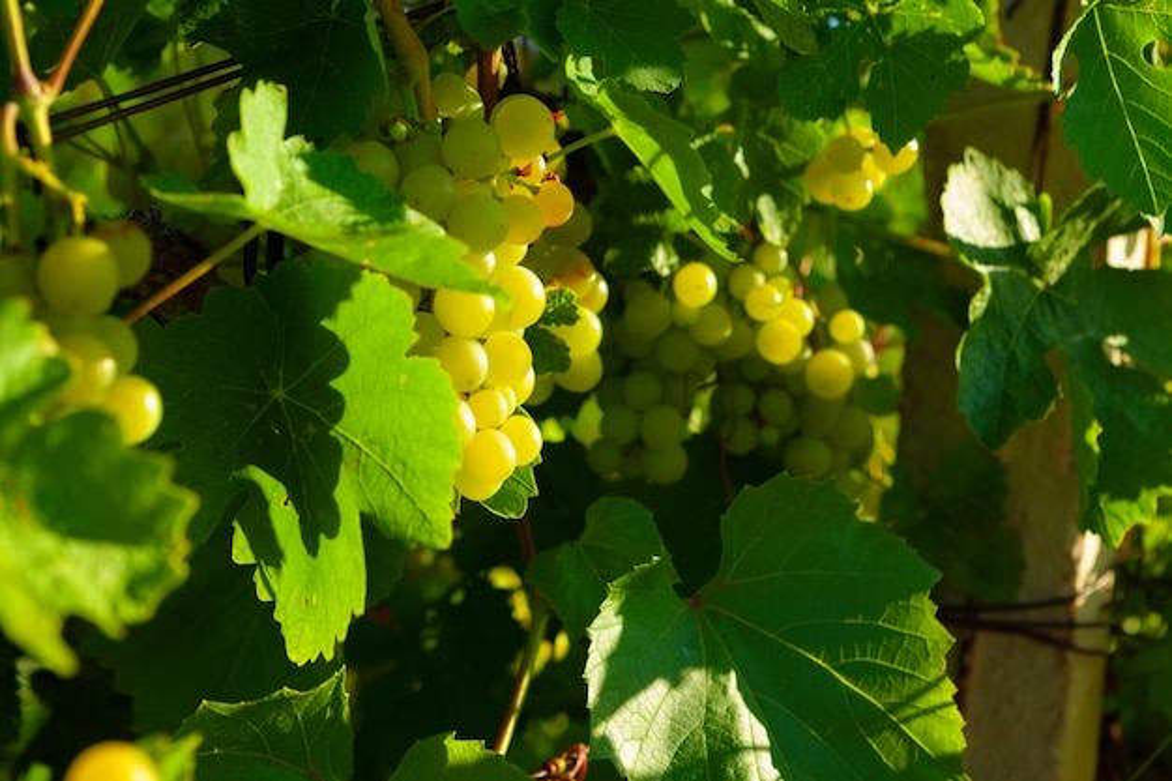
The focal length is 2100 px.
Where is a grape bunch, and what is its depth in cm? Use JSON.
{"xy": [502, 253], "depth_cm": 63.6}
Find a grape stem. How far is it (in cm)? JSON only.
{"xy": [193, 274], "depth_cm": 54.1}
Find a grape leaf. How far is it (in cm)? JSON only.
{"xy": [321, 203], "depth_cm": 54.6}
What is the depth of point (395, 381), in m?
0.58
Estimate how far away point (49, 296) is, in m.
0.49
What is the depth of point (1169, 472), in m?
0.82
